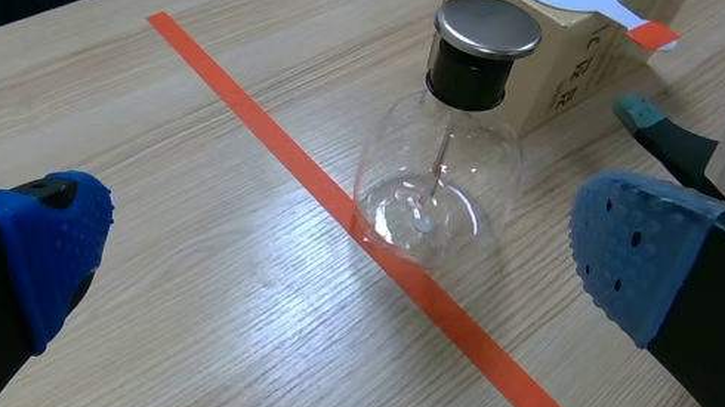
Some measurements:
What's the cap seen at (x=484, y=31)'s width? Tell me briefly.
I'd say 1.6 in.

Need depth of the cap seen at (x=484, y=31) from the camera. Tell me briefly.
10.5 in.

